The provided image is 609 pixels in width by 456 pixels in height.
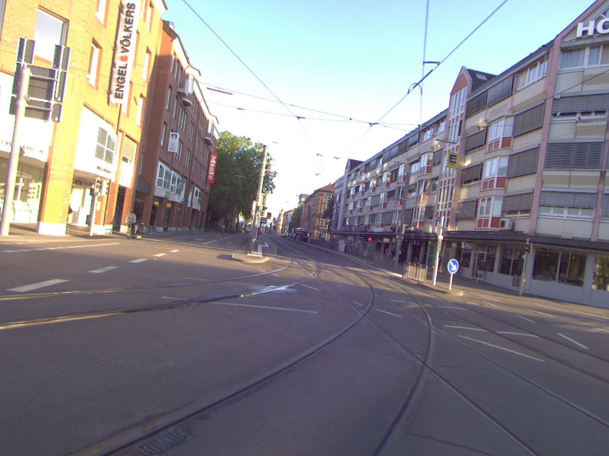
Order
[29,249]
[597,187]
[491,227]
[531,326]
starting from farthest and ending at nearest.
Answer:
[491,227], [597,187], [29,249], [531,326]

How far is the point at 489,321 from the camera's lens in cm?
998

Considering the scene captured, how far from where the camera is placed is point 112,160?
2284 centimetres

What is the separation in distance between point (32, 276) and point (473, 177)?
32733 millimetres

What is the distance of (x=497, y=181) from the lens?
2874 centimetres

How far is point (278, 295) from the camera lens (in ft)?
29.8

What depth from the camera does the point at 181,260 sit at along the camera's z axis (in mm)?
14657

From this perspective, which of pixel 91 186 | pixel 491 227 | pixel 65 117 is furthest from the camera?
pixel 491 227

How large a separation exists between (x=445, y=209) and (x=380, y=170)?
2451 centimetres

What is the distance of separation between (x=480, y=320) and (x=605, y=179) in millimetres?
18930

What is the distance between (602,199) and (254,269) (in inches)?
847

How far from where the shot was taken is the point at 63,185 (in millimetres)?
18726

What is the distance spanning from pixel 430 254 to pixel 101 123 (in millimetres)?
31391

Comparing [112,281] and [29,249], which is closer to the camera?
[112,281]

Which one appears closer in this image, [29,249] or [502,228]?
[29,249]

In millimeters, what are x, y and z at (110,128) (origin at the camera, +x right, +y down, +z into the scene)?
(-11508, -5672, 22858)

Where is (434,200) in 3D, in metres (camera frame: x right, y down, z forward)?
(13.90, -2.81, 39.75)

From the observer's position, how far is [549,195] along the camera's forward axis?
77.9 ft

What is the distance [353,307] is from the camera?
903cm

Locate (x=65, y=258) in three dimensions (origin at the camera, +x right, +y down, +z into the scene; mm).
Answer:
(-6868, 852, 11011)

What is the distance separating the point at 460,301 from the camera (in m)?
13.6

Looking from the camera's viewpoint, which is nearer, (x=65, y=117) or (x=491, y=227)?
(x=65, y=117)

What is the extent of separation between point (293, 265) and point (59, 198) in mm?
11815
